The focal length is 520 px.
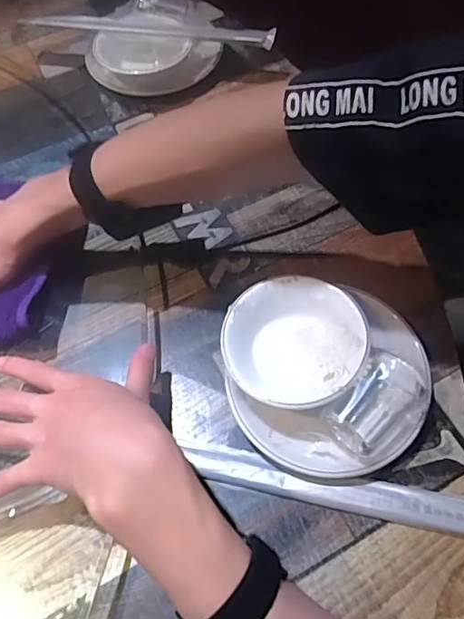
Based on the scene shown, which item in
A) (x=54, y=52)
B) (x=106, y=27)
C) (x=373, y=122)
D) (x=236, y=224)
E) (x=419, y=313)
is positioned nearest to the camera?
(x=373, y=122)

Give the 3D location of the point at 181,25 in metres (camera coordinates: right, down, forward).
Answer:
(-0.059, -0.334, 0.598)

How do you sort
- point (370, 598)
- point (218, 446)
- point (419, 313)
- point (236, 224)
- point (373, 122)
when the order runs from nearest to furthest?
point (373, 122) → point (370, 598) → point (218, 446) → point (419, 313) → point (236, 224)

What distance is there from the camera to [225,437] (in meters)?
0.415

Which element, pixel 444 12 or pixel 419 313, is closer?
pixel 419 313

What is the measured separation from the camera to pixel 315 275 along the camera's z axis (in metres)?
0.487

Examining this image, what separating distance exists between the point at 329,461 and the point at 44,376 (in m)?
0.221

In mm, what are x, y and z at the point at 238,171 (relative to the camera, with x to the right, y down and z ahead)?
(5, -94, 349)

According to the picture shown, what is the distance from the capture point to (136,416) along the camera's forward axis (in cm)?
31.5

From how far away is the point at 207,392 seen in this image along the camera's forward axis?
0.435 metres

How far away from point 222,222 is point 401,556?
1.083 feet

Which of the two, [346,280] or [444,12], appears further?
[444,12]

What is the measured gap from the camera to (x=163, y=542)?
28.3cm

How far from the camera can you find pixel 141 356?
40.3cm

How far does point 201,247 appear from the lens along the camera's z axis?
1.638 ft

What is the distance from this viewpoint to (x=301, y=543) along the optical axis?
37.8 cm

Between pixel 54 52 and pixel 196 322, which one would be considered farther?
pixel 54 52

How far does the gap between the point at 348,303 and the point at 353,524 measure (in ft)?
0.541

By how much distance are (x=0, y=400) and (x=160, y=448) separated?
151 mm

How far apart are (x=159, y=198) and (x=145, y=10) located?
38.2 centimetres

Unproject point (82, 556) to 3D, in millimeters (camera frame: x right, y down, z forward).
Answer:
(-107, 178, 381)

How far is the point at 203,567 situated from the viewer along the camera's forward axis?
28.0cm

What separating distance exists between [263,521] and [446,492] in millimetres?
140
